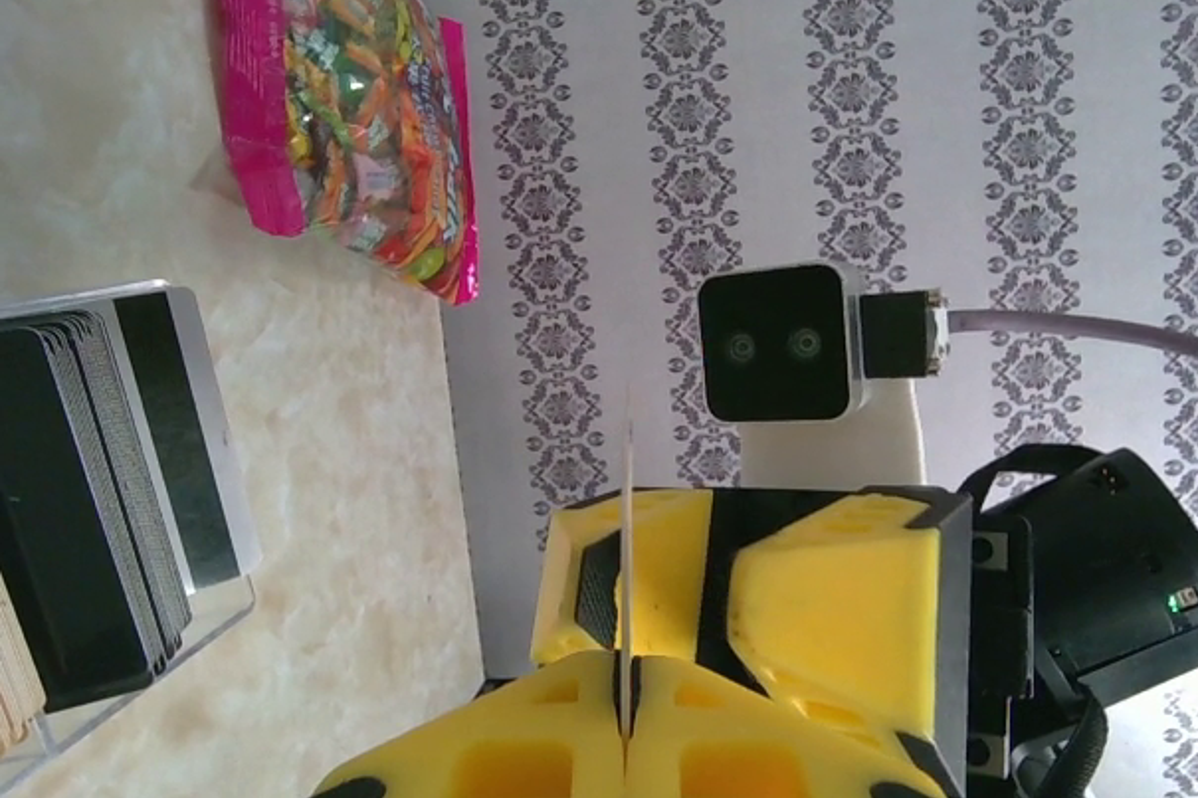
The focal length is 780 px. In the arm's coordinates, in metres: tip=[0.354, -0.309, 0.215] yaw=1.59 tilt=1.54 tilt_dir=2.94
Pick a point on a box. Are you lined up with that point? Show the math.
Box: at (99, 507)
Where the gripper would land if it went straight down: left of the picture
Error right in the picture ≈ 0.026 m
Error up in the picture ≈ 0.072 m
Picture right, in the arm's axes = (cos(yaw), sin(yaw)) = (cos(1.59), sin(1.59)) = (-0.019, 1.000)
Picture up, in the arm's axes = (-sin(yaw), cos(yaw)) = (-1.000, -0.019)
Move = error right × picture right + error up × picture up = 0.026 × (-0.019, 1.000) + 0.072 × (-1.000, -0.019) = (-0.072, 0.025) m
Goal = tip + move = (0.354, -0.309) + (-0.072, 0.025) = (0.282, -0.284) m
Length of the move = √((-0.072)² + 0.025²) = 0.076 m
Lined up (within 0.02 m)? 0.076 ≥ 0.02, so no
